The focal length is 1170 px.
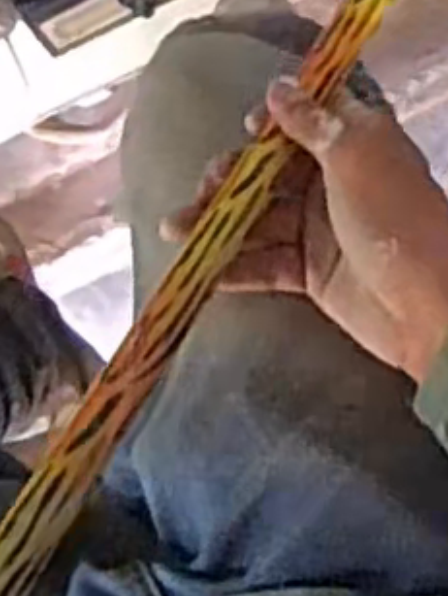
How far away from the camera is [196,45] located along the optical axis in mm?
597

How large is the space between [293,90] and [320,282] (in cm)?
8.5

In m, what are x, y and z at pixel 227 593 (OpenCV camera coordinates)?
(0.002, 0.127, 0.520)

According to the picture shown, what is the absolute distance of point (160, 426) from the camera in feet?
1.795

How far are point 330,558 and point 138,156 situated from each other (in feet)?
0.739

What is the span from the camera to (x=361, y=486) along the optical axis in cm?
49.6

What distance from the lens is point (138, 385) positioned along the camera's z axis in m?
0.451

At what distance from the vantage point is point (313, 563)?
50.1 cm

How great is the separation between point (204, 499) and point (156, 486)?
2.5 centimetres

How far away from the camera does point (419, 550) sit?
491 millimetres

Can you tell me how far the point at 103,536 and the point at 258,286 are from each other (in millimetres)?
179

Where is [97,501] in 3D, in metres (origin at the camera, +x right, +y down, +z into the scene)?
(-0.065, 0.105, 0.619)

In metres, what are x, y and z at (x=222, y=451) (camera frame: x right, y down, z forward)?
(-0.001, 0.069, 0.535)

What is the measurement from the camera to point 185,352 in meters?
0.541

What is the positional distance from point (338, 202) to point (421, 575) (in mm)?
158

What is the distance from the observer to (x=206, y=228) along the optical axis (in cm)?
48.3

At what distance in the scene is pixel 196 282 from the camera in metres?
0.472

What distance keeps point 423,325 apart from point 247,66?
0.208 m
